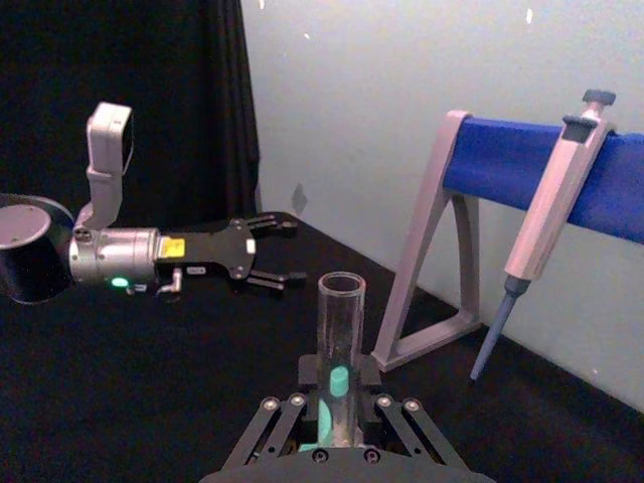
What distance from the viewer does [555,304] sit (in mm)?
435

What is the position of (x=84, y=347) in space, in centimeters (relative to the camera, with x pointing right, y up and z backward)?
(-27.8, -12.5, -46.3)

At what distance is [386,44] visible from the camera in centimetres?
56.3

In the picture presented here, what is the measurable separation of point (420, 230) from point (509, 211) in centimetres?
14.2

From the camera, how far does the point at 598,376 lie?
0.413m

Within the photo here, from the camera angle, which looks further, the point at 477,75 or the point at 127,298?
the point at 127,298

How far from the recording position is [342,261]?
689mm

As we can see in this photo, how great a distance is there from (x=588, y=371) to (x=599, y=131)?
0.940ft

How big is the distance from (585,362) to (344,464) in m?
0.432

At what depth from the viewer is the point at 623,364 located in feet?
1.280

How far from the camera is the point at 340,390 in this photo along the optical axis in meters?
0.139

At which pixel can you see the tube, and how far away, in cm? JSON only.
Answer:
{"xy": [340, 332], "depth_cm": 13.1}

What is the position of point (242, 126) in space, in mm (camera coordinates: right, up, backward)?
(-189, 281, -962)

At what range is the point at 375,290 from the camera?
0.597 metres

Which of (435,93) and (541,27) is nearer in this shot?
(541,27)

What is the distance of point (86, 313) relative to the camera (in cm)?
53.1

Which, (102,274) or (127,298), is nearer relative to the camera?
(102,274)

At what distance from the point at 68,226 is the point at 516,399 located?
47.6 cm
